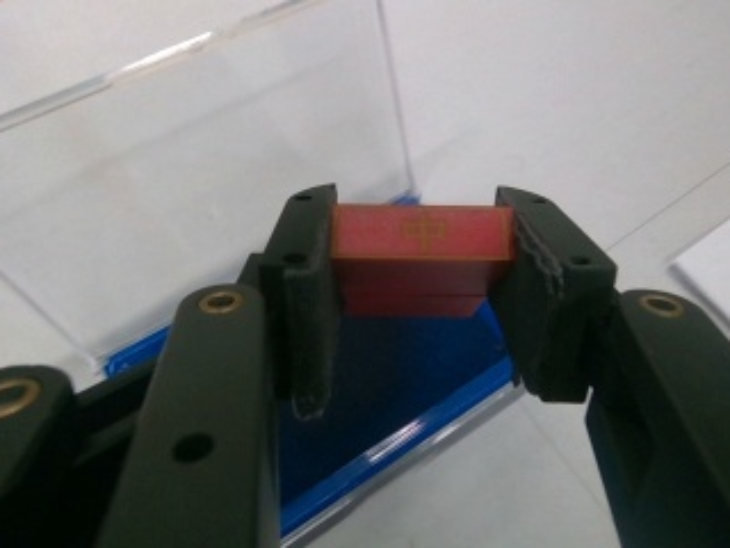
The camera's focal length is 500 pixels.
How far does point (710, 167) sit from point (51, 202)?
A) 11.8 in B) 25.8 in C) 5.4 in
A

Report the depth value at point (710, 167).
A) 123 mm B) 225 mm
B

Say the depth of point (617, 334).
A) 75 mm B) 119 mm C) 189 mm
A

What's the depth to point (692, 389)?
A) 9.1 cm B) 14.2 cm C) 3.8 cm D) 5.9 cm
D

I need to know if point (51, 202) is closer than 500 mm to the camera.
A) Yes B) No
A

